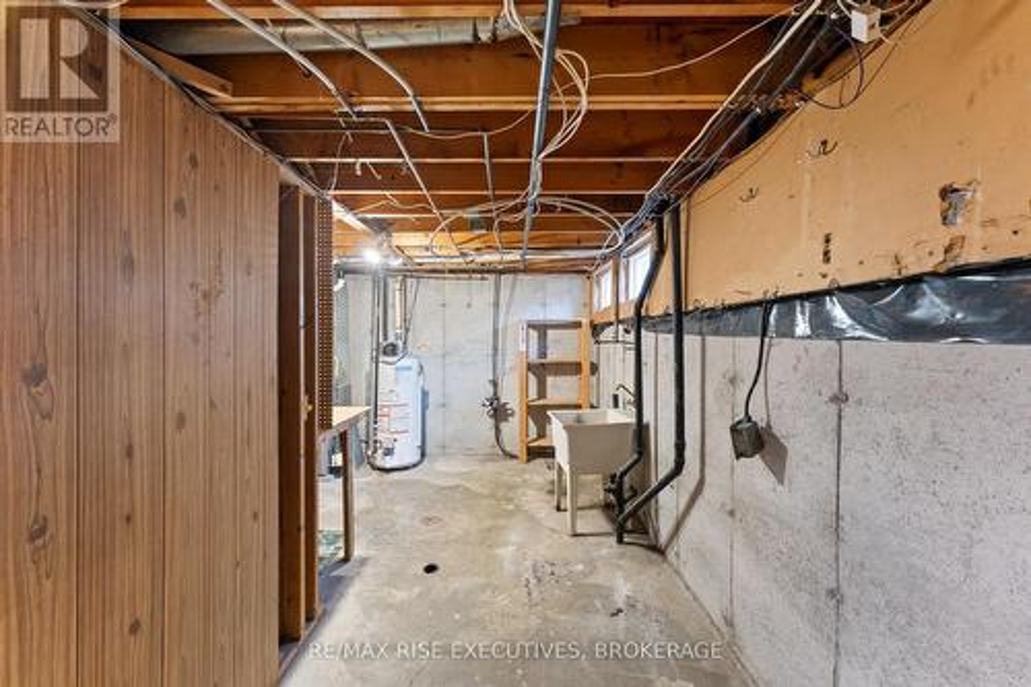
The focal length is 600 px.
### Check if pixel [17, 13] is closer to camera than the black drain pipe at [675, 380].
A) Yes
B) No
A

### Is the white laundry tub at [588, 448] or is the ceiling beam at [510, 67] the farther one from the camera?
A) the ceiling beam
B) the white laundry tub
B

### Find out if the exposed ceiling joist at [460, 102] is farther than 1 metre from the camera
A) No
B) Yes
B

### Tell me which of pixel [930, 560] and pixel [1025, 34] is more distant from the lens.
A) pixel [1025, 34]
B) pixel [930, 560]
B

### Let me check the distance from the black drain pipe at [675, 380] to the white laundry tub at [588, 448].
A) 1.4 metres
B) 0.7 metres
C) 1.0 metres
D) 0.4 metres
C

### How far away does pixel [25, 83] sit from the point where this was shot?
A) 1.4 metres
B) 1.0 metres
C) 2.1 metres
A

